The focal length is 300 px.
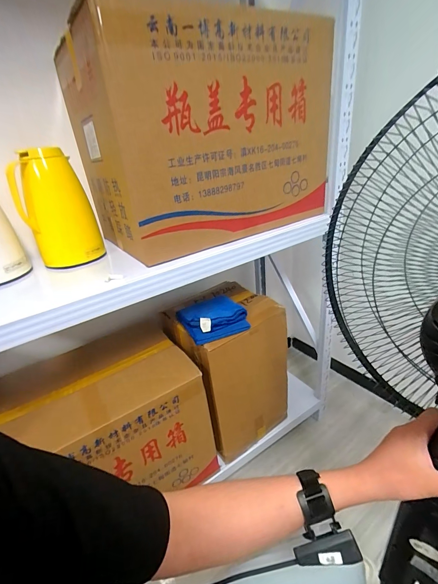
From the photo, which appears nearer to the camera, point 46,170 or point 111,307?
point 111,307

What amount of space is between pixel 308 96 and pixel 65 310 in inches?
29.44

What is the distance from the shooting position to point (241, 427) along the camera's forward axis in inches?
39.86

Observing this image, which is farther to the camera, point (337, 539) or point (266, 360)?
point (266, 360)

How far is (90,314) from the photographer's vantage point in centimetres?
58.9

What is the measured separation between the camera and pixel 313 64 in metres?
0.72

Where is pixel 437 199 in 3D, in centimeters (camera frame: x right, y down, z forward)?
(31.0, -13.0, 42.4)

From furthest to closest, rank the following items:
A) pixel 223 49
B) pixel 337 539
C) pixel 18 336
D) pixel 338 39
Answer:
1. pixel 338 39
2. pixel 223 49
3. pixel 18 336
4. pixel 337 539

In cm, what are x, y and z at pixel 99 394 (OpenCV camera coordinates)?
(-32.2, 27.8, 78.8)

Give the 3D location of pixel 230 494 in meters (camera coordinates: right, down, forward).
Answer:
(0.014, 0.236, 0.337)

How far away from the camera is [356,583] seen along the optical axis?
0.43 m

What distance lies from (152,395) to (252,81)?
2.497ft

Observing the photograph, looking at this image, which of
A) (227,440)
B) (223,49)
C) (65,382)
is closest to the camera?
(223,49)

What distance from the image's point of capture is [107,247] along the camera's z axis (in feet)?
2.79

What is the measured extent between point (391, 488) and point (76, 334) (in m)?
0.91

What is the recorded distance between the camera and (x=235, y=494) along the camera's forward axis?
33.6 centimetres

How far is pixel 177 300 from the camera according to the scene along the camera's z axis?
3.357 ft

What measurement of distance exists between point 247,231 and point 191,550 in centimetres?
65.7

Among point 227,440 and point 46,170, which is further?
point 227,440

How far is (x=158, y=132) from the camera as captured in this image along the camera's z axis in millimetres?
597

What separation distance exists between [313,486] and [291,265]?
1162mm

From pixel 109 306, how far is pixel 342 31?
81.9 centimetres

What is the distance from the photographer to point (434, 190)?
41.3cm
